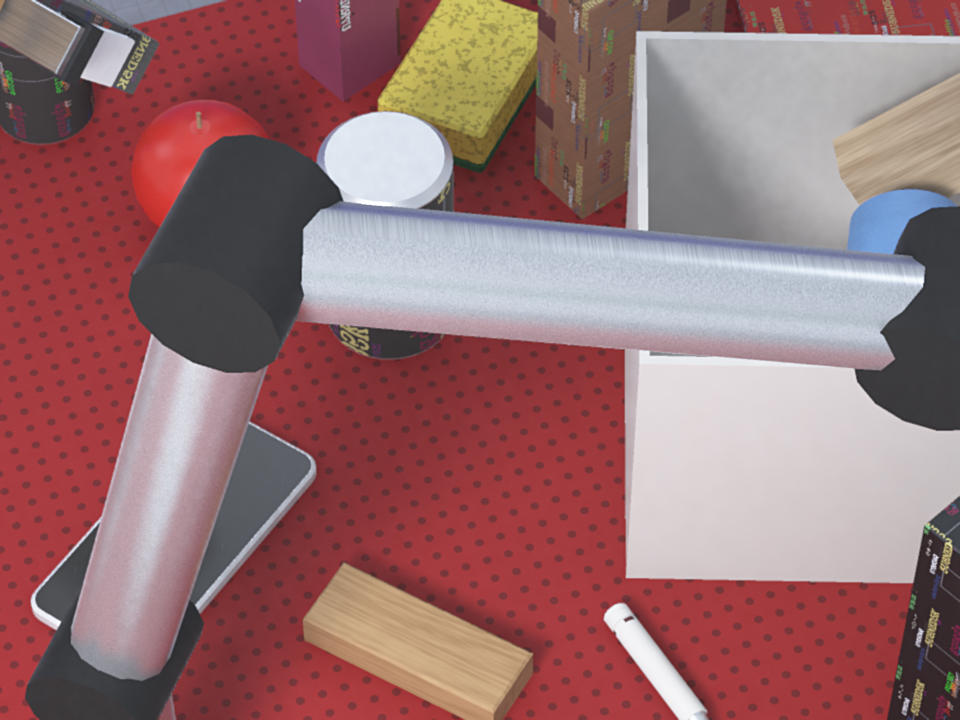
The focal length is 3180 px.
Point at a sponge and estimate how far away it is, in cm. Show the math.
Location: (468, 75)
Edges: (416, 40), (523, 105)
Span in pixels = √((523 − 416)² + (105 − 40)²) = 125 px
Physical span ≈ 6.7 cm
Distance from the camera = focal length × physical span ÷ span in pixels = 3180 × 6.7 ÷ 125 = 170.4 cm
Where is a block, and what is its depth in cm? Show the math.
Location: (417, 646)
Edges: (318, 599), (518, 695)
Span in pixels = √((518 − 318)² + (695 − 599)²) = 222 px
Physical span ≈ 10.5 cm
Distance from the camera = focal length × physical span ÷ span in pixels = 3180 × 10.5 ÷ 222 = 150.4 cm
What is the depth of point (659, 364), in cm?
139.9
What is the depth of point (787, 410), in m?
1.42
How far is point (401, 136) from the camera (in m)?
1.54
